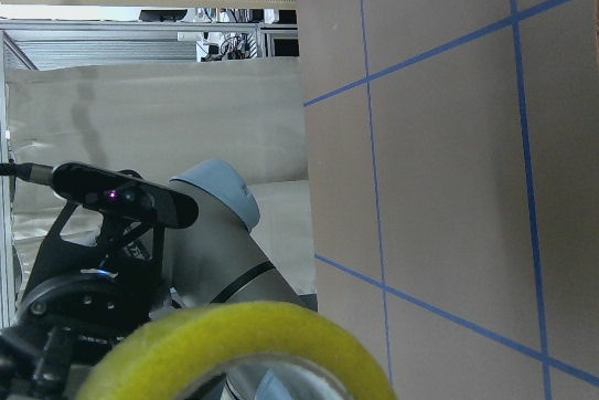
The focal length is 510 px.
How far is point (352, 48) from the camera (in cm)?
106.1
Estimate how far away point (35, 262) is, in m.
0.29
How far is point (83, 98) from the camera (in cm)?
178.0
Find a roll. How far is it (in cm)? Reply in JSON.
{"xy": [175, 353], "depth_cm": 18.4}
